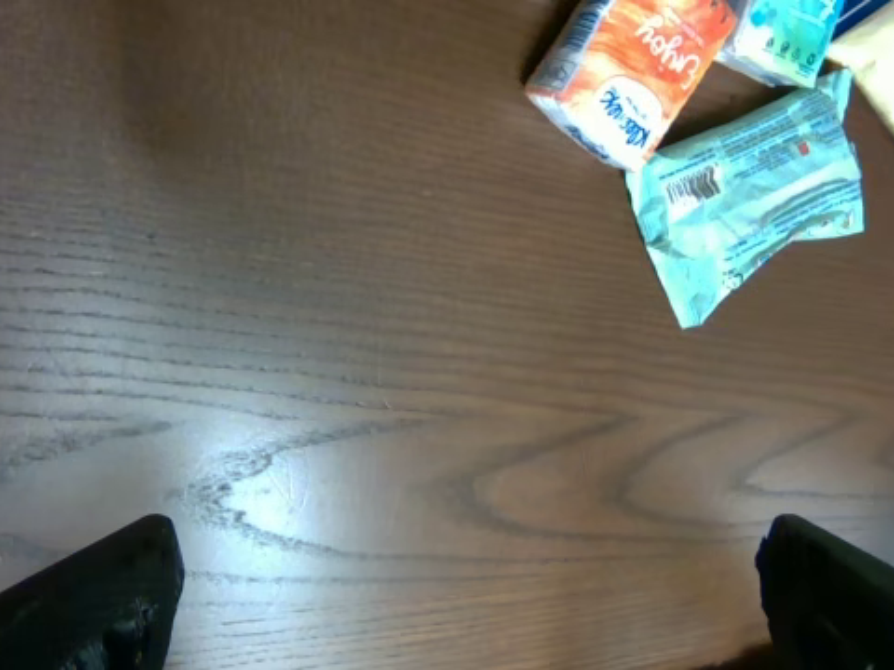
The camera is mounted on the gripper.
how far up or down should you move the gripper, in its own frame, to line up on the teal packet at (747,188) in mm? No need to be exact.

up 15 millimeters

How much more forward travel do the fingers need to be level with the orange packet at (632,54) in mm? No need to be exact.

170 millimeters

Depth to the teal packet at (747,188), please. Use mm. No need to be exact.

260 millimeters

What lateral offset separates the orange packet at (632,54) from the gripper's fingertips in mm? No need to be exact.

right 61 millimeters

Is the teal packet at (747,188) sitting left or right of the fingertips?

right

